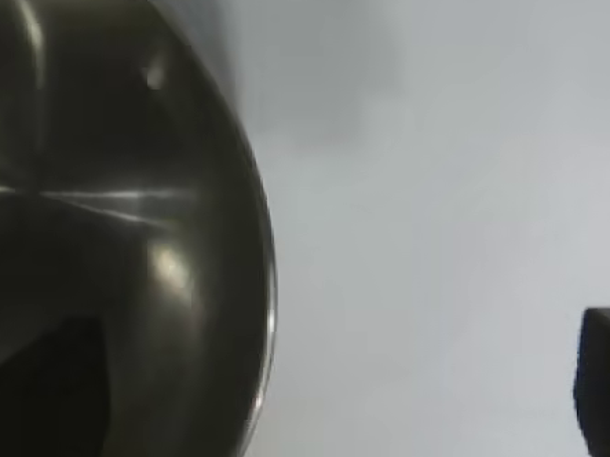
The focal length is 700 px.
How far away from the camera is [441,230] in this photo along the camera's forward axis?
10.25 inches

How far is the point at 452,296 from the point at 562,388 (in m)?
0.05

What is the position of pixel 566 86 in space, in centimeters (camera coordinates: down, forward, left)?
(-5.1, 24.8, -9.4)

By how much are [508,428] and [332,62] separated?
0.15m

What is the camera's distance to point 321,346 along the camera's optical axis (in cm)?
26.9

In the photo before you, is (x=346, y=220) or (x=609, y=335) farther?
(x=346, y=220)

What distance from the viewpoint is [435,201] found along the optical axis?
0.849 ft

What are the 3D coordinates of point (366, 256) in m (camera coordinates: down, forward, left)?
(0.011, 0.263, -0.023)

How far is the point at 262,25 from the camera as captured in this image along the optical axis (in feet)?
0.83

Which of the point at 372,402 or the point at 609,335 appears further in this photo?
the point at 372,402

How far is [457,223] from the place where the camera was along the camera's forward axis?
0.26m

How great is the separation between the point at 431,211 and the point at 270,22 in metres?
0.09

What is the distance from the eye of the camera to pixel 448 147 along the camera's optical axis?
0.26 m

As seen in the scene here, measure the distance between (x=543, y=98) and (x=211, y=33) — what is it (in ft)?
0.40

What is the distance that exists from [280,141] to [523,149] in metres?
0.09

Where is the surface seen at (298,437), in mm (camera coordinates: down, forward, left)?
(79, 276, 2)

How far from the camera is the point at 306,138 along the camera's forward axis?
0.846ft

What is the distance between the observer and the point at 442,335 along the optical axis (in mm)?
266

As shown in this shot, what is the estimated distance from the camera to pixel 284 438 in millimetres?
276

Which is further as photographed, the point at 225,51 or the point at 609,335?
the point at 225,51

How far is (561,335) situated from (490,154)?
7.2 cm
